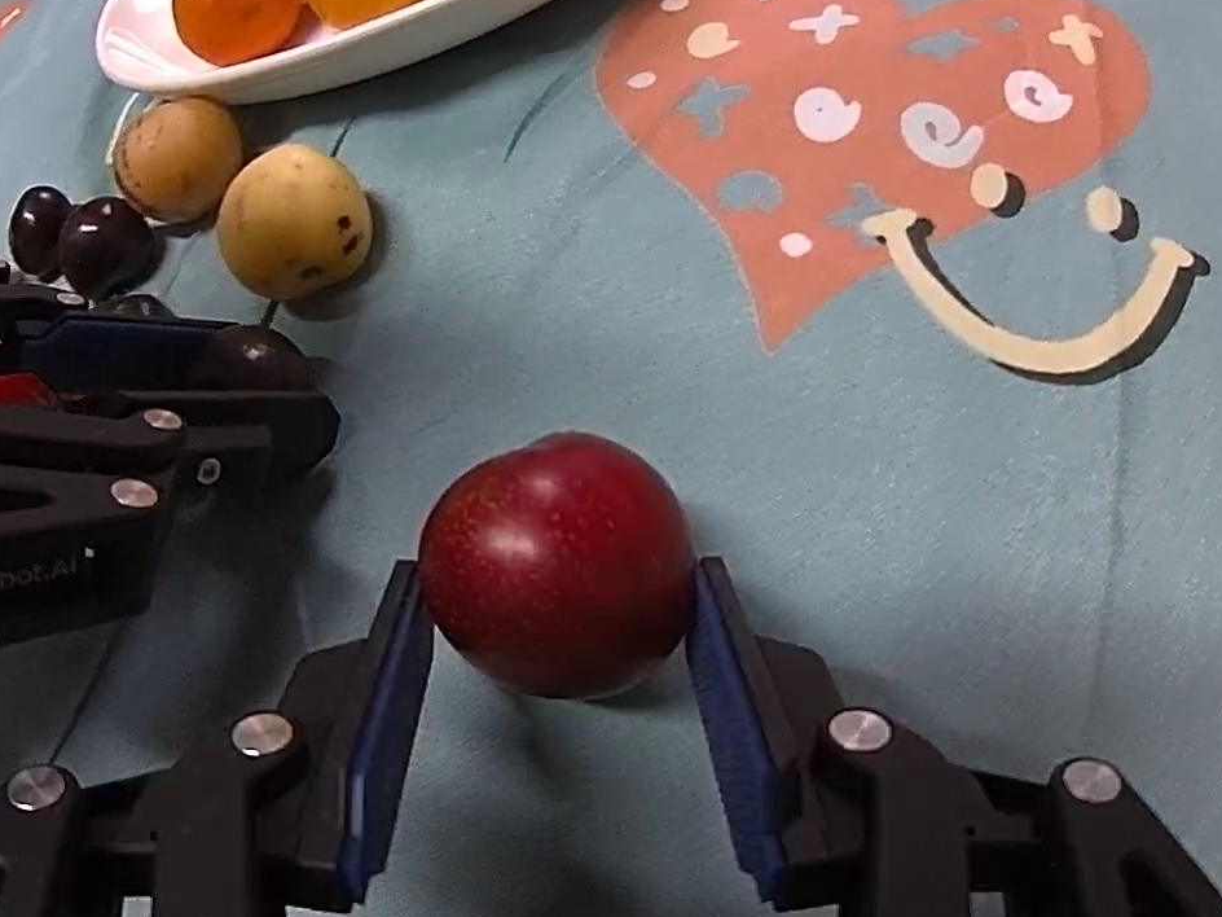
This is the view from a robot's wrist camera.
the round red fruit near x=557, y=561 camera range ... 10.0 centimeters
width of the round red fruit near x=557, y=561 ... 3.8 centimeters
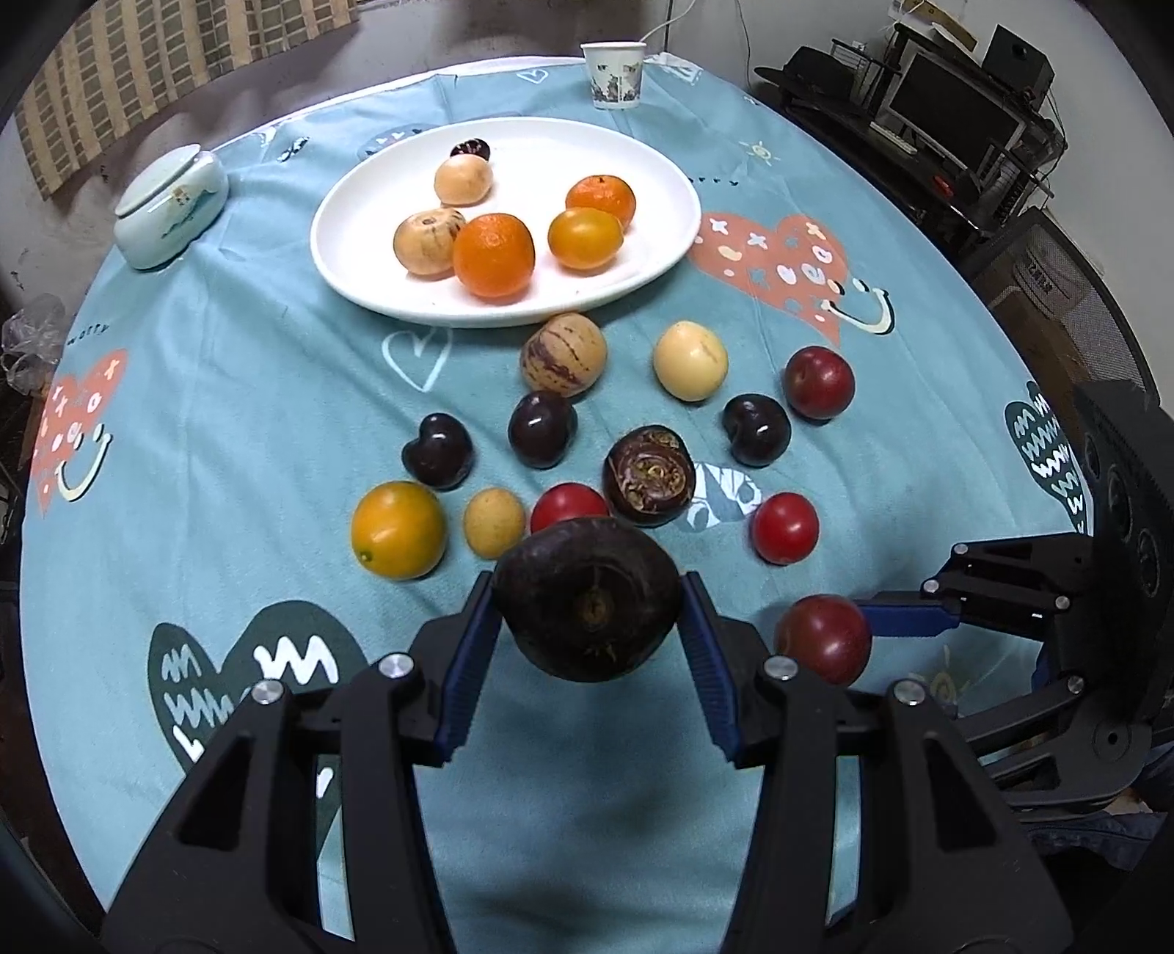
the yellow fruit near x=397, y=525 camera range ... 15.0 centimeters
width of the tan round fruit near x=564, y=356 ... 4.0 centimeters
